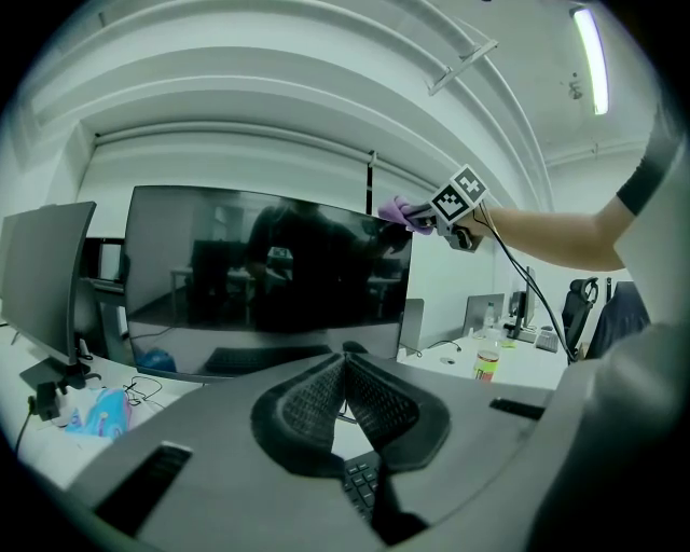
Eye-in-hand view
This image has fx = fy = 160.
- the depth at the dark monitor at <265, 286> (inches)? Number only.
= 11.2
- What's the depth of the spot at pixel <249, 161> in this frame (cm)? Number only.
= 63.7
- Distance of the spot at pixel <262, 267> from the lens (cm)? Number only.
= 28.0
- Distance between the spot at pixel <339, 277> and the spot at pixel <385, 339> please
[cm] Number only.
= 21.0
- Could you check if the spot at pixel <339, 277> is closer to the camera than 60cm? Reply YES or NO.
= YES.
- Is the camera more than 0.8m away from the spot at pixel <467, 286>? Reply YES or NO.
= YES.
